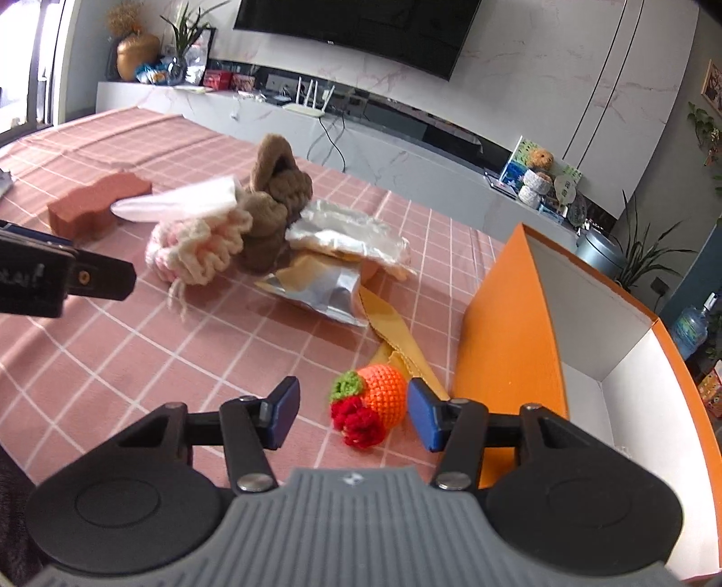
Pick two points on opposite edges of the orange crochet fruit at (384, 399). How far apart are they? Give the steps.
True size ≈ 4.0 cm
Edges: (380, 364), (389, 429)
Size in pixels = √((389 − 380)² + (429 − 364)²) = 66 px
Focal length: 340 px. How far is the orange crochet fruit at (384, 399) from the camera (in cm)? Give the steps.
Depth = focal length × true size ÷ size in pixels = 340 × 4.0 ÷ 66 = 20.6 cm
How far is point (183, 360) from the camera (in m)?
0.202
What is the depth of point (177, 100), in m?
1.447
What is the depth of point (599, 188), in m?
1.390
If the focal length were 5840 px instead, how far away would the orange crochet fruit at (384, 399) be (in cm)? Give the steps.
Depth = focal length × true size ÷ size in pixels = 5840 × 4.0 ÷ 66 = 353.9 cm
